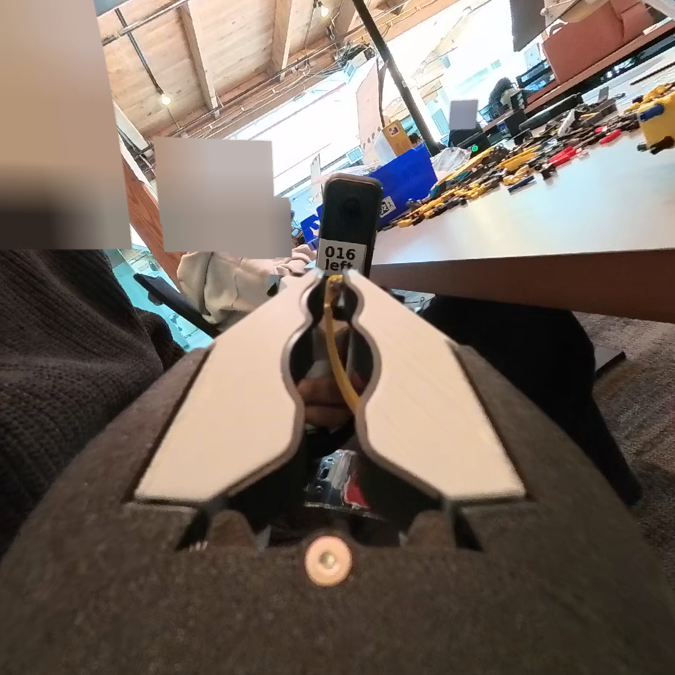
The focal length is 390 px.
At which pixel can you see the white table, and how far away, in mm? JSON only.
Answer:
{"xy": [581, 229], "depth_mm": 185}

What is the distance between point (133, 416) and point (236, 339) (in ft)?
0.096

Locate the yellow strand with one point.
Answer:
(332,343)

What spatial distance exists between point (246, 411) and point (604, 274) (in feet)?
0.502

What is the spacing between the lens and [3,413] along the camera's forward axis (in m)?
0.161

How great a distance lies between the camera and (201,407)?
8.1cm

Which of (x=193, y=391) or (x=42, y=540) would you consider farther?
(x=193, y=391)

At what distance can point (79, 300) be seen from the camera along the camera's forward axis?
266 mm

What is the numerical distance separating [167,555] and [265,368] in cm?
4.1

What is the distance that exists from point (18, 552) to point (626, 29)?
2.922m

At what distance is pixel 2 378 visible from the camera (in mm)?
173

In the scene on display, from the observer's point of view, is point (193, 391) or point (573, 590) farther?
point (193, 391)

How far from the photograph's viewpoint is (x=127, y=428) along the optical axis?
0.077 m

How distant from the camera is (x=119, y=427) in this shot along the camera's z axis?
7.7 centimetres

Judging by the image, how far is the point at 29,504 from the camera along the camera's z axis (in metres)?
0.161

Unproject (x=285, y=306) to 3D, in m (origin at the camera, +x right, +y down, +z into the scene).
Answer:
(-0.015, -0.009, 0.111)

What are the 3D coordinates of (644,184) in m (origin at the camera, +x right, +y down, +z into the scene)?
(0.151, -0.076, 0.190)

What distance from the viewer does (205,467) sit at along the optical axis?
0.070 meters
